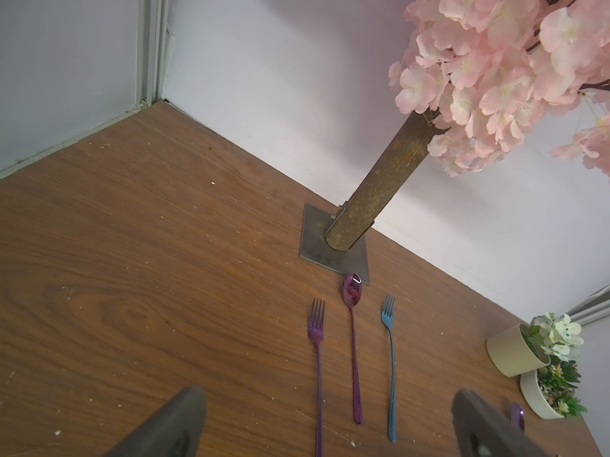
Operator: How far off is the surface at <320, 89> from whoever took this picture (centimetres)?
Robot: 51.6 centimetres.
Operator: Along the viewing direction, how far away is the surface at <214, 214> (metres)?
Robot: 0.442 metres.
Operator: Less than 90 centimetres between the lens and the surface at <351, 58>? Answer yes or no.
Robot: Yes.
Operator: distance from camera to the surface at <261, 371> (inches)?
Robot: 12.0 inches.
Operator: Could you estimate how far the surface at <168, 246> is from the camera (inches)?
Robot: 14.4 inches.
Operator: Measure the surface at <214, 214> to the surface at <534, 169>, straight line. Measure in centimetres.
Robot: 65.1 centimetres.
